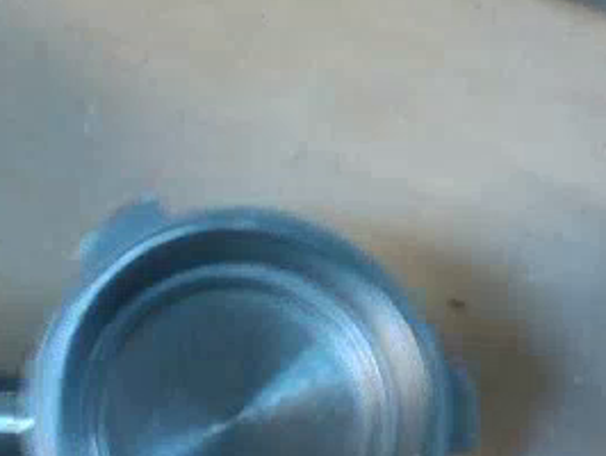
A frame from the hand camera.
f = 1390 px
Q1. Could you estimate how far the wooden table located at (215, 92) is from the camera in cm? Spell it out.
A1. thirty-three centimetres

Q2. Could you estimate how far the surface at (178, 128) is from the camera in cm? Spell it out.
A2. thirty-three centimetres

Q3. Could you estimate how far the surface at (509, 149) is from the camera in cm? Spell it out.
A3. thirty-one centimetres

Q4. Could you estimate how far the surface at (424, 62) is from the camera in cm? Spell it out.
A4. thirty-two centimetres

